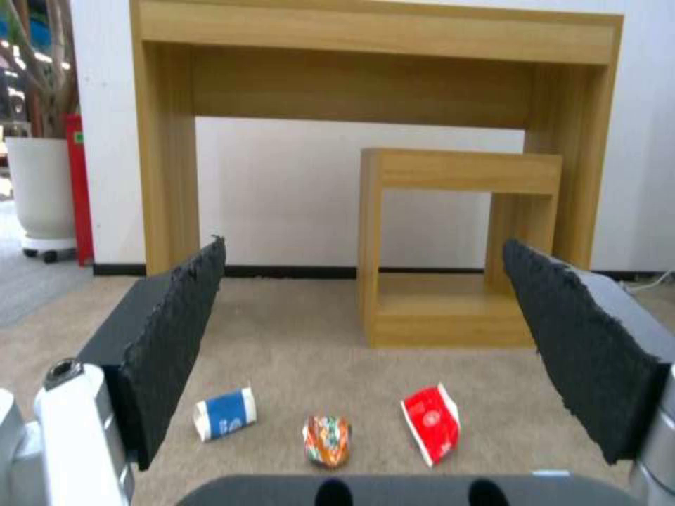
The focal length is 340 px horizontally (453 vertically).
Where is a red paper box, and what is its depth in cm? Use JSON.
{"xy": [432, 423], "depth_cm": 69.2}
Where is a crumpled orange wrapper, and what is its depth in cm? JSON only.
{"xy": [326, 440], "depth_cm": 64.4}
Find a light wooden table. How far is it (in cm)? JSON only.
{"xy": [373, 49], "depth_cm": 88.6}
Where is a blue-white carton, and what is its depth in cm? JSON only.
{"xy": [225, 414], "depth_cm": 70.3}
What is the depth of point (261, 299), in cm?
132.9
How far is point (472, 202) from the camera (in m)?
1.54
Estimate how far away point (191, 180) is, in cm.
118.6
